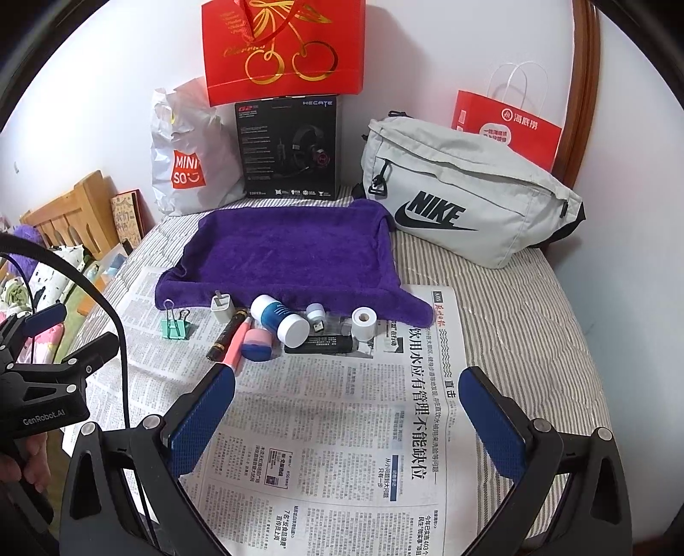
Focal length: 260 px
In this picture, how far from the camera is point column 154, row 167 in inches? Just the number.

16.9

What's the depth to point column 127, row 326 in inches? Just the number.

12.0

For this image, determine the depth of point column 293, row 495. (in inches) Just the number.

7.4

